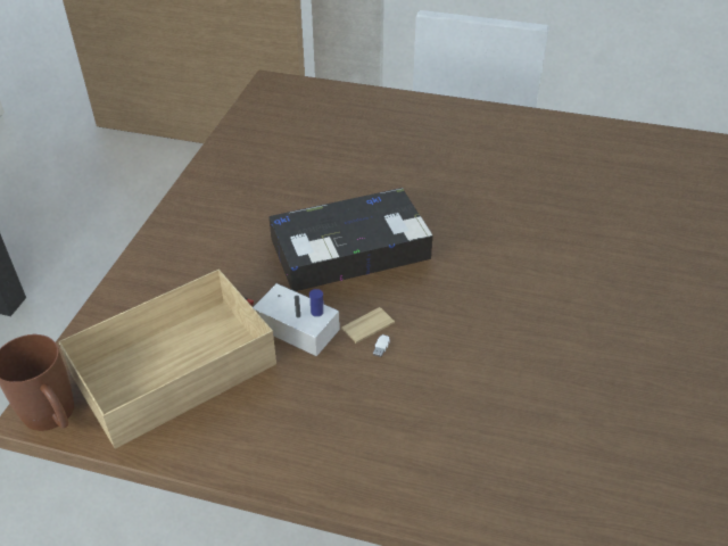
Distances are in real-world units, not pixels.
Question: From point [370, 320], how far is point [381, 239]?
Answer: about 13 cm

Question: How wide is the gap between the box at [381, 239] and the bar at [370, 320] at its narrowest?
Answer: about 7 cm

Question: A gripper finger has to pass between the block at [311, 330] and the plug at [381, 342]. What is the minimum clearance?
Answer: about 6 cm

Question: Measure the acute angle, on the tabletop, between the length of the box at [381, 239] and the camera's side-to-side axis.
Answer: about 19°

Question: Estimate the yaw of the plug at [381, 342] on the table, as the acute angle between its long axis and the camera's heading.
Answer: about 20°

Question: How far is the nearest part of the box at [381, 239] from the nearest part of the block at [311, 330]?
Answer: about 3 cm

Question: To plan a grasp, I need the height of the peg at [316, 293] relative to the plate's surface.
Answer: about 3 cm

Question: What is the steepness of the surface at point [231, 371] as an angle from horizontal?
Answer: about 90°

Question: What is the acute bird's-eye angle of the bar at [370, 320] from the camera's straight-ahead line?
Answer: about 54°

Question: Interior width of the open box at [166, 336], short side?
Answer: about 14 cm

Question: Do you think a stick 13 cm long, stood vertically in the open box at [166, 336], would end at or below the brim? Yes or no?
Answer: no

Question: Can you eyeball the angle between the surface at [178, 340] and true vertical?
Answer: about 90°

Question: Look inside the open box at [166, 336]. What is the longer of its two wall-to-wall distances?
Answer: about 22 cm

